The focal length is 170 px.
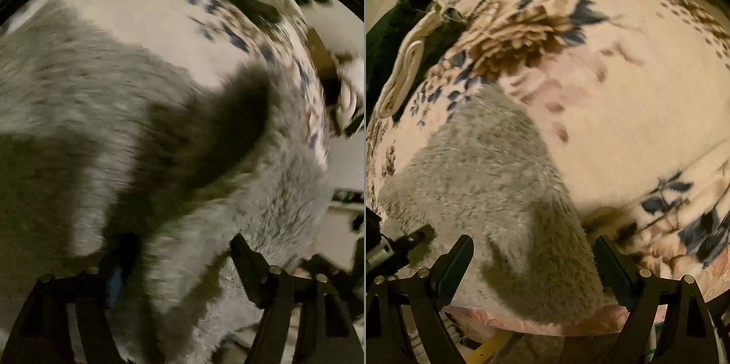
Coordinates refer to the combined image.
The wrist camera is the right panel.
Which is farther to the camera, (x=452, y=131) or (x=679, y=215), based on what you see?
(x=452, y=131)

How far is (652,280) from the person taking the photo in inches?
2.46

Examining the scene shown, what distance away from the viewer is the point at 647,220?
11.8 centimetres

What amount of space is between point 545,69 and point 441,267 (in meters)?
0.162

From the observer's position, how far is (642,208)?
4.63 inches

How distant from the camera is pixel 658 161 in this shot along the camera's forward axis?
10.8 cm

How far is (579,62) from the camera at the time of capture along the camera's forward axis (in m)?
0.115

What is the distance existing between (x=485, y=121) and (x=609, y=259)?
151mm

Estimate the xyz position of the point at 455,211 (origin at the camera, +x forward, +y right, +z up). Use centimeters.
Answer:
(16.7, -10.1, -3.2)

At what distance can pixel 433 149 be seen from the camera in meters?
0.174

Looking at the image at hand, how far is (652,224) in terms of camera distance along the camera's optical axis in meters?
0.117

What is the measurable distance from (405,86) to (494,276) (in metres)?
0.363

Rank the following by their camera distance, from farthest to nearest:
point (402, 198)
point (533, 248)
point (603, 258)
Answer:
1. point (402, 198)
2. point (533, 248)
3. point (603, 258)

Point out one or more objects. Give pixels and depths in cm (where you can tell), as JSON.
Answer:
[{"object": "grey fluffy pants", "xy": [484, 179], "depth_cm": 15.3}, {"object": "folded white cloth", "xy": [405, 64]}, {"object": "floral blanket", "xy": [632, 106], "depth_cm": 10.8}]

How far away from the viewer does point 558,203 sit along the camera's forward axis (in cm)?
13.3

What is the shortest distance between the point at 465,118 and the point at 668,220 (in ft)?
0.695

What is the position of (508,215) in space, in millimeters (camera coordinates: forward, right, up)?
(149, -36, -30)

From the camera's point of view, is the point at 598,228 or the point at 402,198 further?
the point at 402,198
